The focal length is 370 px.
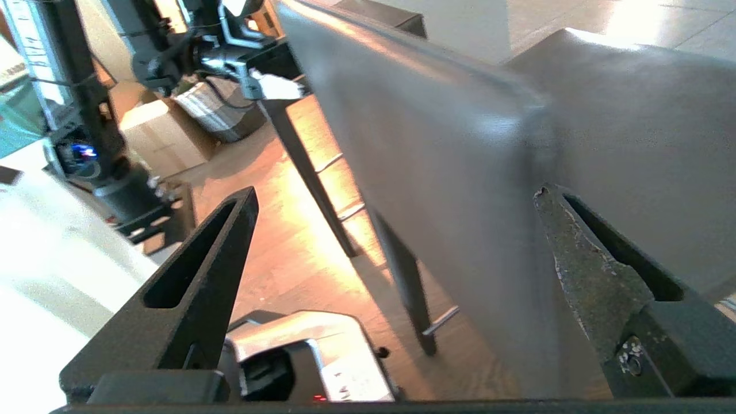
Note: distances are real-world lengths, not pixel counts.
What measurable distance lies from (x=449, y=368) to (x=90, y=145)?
78.1 centimetres

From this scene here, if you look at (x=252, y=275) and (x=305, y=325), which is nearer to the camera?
(x=305, y=325)

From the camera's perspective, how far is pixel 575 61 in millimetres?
489

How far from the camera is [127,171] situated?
0.558 meters

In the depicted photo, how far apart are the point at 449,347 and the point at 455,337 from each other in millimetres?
27

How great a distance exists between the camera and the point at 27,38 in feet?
1.428

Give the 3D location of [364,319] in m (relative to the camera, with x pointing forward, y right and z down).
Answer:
(0.982, -0.021, 0.289)

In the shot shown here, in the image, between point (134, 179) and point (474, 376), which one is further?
point (474, 376)

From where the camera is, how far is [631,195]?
327 millimetres

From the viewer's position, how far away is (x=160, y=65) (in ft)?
1.551

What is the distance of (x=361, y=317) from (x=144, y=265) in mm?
675

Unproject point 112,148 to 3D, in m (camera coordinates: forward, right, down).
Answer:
(0.533, -0.380, -0.092)

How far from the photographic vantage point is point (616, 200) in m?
0.328

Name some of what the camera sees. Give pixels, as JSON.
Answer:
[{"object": "backrest", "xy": [437, 161]}]

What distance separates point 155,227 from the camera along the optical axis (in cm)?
58.6

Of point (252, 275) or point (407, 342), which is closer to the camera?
point (407, 342)

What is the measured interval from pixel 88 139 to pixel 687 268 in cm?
68.0

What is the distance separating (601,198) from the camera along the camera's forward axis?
0.334 meters
